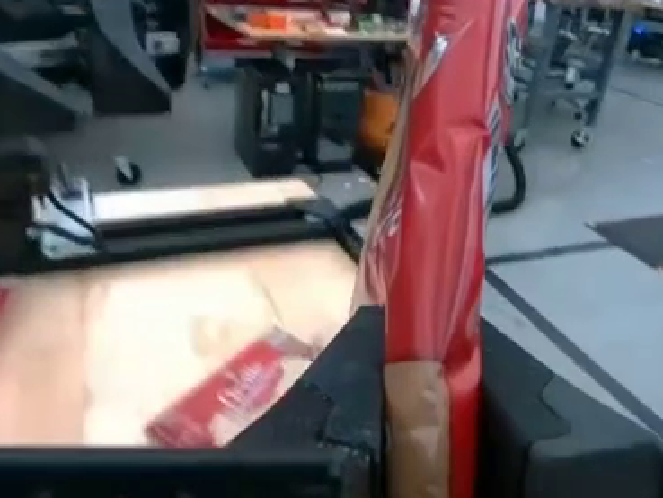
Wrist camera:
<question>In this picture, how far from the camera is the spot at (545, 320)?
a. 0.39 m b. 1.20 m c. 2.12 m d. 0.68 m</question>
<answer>c</answer>
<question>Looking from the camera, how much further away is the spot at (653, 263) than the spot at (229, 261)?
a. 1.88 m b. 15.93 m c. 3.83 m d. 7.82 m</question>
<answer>a</answer>
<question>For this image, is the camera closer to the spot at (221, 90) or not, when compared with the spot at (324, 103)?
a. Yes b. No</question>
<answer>b</answer>
